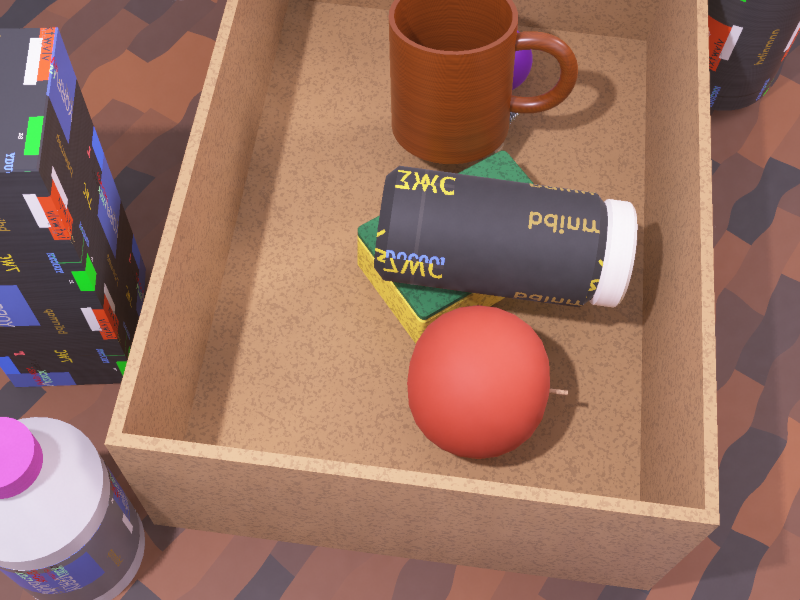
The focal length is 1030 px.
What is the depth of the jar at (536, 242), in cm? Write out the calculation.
Real span ≈ 12.9 cm
Endpoints: (379, 221), (634, 256)
Span in the image = √((634 − 379)² + (256 − 221)²) = 257 px
Distance = focal length × real span / span in the image = 1030 × 12.9 / 257 = 51.7 cm
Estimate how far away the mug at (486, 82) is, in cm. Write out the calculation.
Real span ≈ 10.6 cm
Endpoints: (390, 82), (575, 82)
Span in the image = 575 − 390 = 185 px
Distance = focal length × real span / span in the image = 1030 × 10.6 / 185 = 59.0 cm
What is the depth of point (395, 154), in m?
0.658
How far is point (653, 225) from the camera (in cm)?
61.0
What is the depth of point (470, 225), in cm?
51.9
